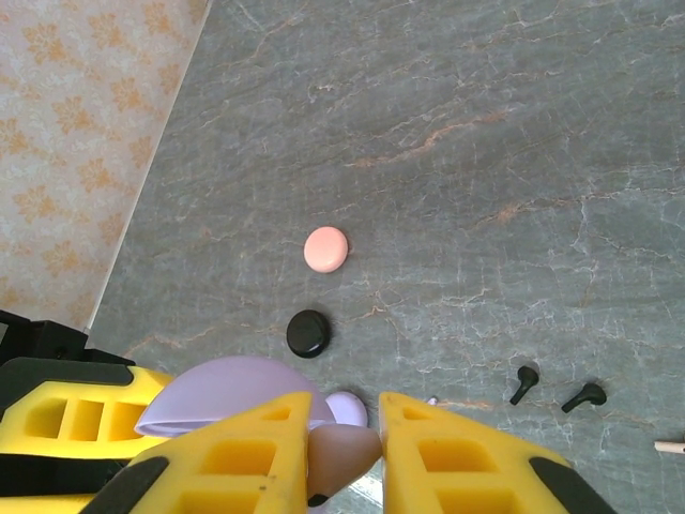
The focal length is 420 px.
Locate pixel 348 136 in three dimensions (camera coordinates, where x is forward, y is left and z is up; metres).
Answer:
(0.483, -0.002, 0.135)

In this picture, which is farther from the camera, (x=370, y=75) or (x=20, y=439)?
(x=370, y=75)

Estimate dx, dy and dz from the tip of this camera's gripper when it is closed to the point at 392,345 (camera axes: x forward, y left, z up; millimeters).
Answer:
(304, -43, -52)

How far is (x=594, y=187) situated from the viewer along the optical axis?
347mm

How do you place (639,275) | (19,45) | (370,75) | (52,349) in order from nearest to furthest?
(52,349), (639,275), (370,75), (19,45)

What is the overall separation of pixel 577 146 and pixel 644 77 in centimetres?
7.6

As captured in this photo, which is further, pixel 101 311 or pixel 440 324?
pixel 101 311

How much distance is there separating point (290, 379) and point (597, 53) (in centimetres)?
41.9

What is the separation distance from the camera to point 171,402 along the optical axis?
0.10 m

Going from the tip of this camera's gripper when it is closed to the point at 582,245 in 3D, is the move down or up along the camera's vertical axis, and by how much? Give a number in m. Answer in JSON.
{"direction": "up", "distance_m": 0.042}

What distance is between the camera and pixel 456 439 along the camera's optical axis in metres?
0.07

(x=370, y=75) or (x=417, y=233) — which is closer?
(x=417, y=233)

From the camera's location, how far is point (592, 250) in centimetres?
33.6

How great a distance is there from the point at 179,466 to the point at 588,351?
0.34 meters

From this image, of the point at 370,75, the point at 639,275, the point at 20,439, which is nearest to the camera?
the point at 20,439

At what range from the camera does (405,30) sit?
0.48 meters

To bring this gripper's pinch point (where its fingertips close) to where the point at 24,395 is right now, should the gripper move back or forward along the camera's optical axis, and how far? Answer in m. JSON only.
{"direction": "forward", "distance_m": 0.026}

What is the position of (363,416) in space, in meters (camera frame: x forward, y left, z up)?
(0.381, -0.015, -0.148)

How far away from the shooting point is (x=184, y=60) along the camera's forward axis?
0.76 meters

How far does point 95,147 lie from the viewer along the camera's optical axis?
66.6cm

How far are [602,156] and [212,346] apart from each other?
1.481ft

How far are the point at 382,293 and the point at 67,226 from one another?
0.54m

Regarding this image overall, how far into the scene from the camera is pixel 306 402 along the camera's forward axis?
83mm

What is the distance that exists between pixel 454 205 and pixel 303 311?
0.610ft

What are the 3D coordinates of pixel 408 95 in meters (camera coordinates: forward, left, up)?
(0.458, -0.068, 0.173)

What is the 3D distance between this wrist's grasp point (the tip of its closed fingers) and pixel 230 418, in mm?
28

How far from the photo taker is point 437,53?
454 millimetres
